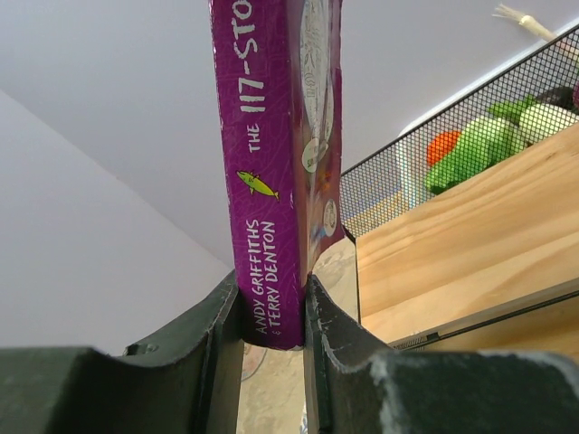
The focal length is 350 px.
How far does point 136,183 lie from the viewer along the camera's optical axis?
2.627 ft

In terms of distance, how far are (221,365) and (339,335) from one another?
0.029 meters

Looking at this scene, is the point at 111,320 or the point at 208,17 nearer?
the point at 208,17

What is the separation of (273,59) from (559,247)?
0.863ft

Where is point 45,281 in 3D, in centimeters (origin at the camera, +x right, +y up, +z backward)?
(-42.4, -10.5, -59.1)

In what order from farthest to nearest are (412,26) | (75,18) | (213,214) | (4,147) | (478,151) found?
(213,214) > (4,147) > (75,18) > (412,26) > (478,151)

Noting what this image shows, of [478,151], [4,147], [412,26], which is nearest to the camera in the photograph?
[478,151]

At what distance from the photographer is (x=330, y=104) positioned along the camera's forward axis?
5.33 inches

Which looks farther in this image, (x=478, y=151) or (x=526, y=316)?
(x=478, y=151)

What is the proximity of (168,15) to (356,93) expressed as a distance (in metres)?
0.336

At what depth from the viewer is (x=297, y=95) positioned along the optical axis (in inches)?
3.92

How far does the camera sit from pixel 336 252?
0.722 metres

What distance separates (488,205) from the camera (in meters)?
0.323

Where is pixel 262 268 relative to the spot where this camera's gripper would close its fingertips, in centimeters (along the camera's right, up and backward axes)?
(-0.2, 0.9, 3.8)

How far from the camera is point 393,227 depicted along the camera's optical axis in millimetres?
395

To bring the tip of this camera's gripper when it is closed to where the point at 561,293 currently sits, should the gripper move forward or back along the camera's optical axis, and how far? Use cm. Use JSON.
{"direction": "forward", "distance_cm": 9.1}

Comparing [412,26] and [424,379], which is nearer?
[424,379]

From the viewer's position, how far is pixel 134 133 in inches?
28.21

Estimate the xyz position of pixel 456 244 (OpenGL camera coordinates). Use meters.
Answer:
(0.147, -0.023, -0.320)

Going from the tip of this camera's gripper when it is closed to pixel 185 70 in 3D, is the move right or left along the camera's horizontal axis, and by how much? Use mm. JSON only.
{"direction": "left", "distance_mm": 188}

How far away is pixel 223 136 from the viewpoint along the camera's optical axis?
0.100 meters

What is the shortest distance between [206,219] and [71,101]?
362mm

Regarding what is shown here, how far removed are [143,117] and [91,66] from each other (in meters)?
0.120

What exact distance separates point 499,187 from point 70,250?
0.691 metres

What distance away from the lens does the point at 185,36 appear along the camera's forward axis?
586 millimetres

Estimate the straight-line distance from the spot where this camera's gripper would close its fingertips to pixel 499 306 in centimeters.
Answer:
19.8

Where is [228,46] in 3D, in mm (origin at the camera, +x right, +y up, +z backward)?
(-17, 45, -91)
